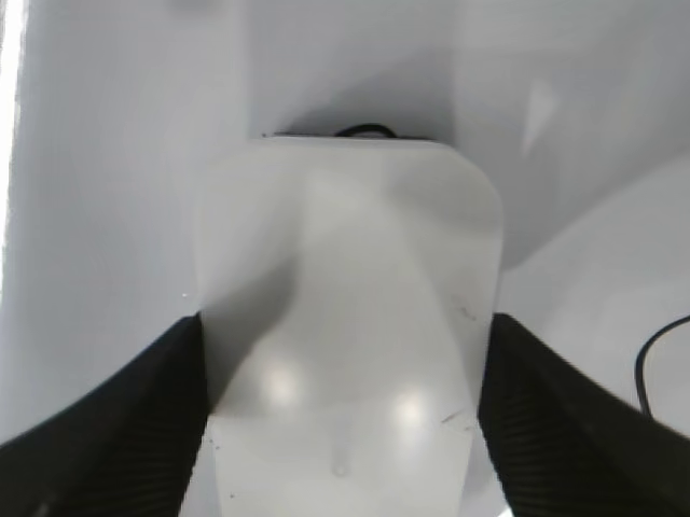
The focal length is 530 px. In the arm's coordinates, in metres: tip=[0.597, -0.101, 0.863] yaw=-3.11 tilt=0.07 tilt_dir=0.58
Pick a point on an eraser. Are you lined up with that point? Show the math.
Eraser: pixel (349, 322)
Spot straight below the gripper: (342, 349)
Error right in the picture: about 0.001 m
Error up in the picture: about 0.013 m
Picture right, in the arm's axes = (cos(yaw), sin(yaw)) = (cos(-3.11), sin(-3.11)) = (-1.000, -0.032)
Picture up, in the arm's axes = (-sin(yaw), cos(yaw)) = (0.032, -1.000)
Move = error right * picture right + error up * picture up = 0.001 * (-1.000, -0.032) + 0.013 * (0.032, -1.000) = (-0.001, -0.013) m
Goal = tip + move = (0.597, -0.101) + (-0.001, -0.013) = (0.596, -0.114) m
Distance to move = sqrt((-0.001)^2 + (-0.013)^2) = 0.013 m
Lined up (within 0.02 m)? 0.013 < 0.02, so yes
